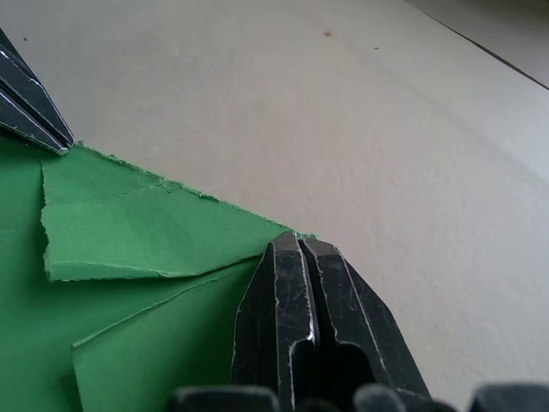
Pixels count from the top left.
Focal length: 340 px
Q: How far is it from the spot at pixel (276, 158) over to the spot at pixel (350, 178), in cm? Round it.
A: 3
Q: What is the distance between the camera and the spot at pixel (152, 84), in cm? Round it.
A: 13
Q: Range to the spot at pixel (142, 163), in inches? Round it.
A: 4
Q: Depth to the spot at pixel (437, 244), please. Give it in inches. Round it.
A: 4
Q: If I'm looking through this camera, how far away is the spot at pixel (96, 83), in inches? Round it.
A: 5
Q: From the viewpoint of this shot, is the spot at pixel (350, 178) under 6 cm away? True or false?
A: false
